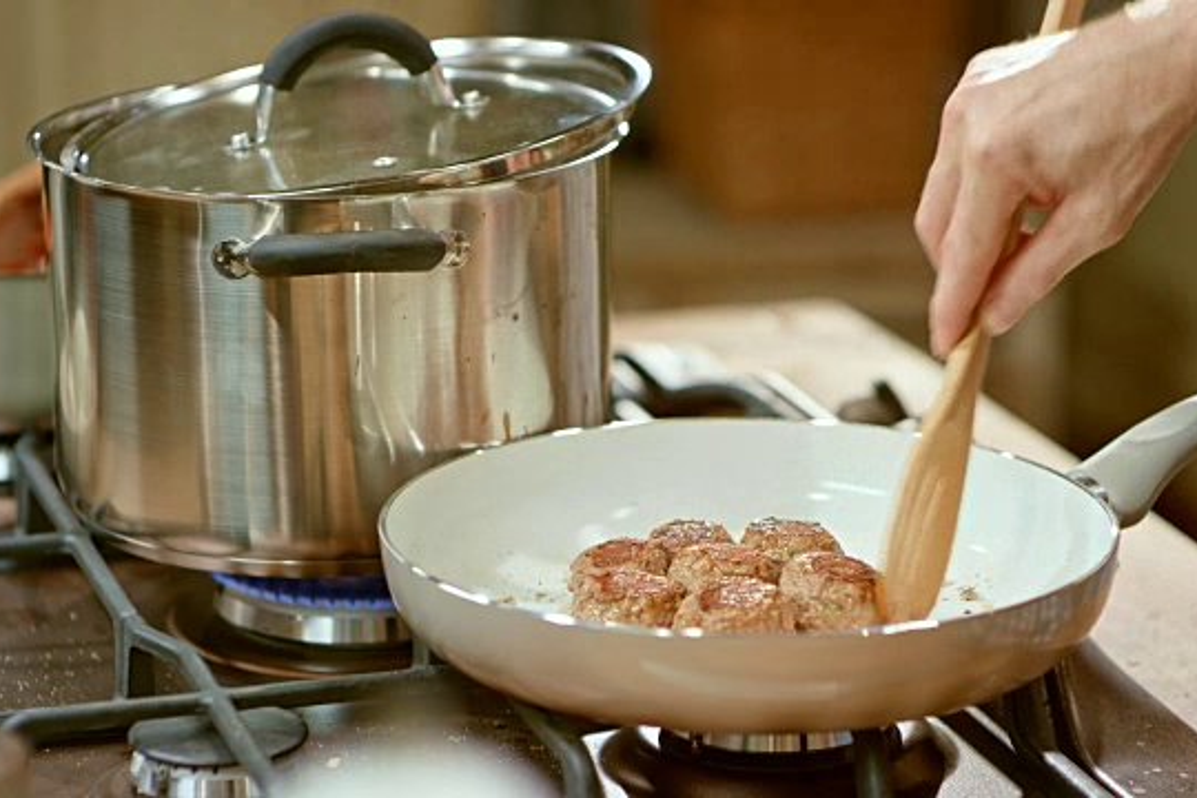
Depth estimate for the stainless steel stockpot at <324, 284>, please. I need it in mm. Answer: 1264 millimeters.
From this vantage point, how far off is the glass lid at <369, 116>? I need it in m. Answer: 1.392 meters.
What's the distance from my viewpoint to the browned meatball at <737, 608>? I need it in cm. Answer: 115.5 centimeters.
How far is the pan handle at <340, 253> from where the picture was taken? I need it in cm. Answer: 122.1 centimeters.
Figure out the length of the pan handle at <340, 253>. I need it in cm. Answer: 10.3 centimeters.
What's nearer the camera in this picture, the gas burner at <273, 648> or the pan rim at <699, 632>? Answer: The pan rim.
